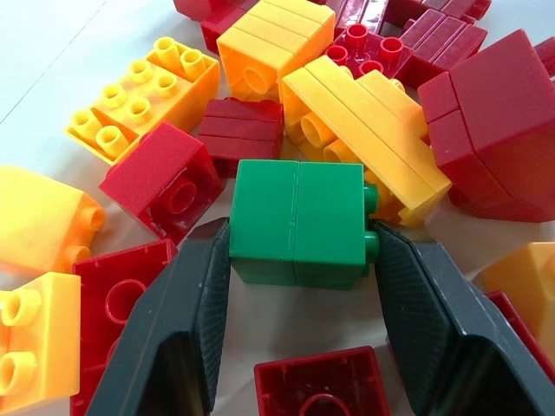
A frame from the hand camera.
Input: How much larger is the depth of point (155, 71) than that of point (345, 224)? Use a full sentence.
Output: The front-to-back separation from point (345, 224) back to point (155, 71) is 44mm.
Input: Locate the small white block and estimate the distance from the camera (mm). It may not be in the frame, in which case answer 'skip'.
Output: skip
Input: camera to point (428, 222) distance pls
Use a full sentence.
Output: Point (428, 222) is at a depth of 116mm.
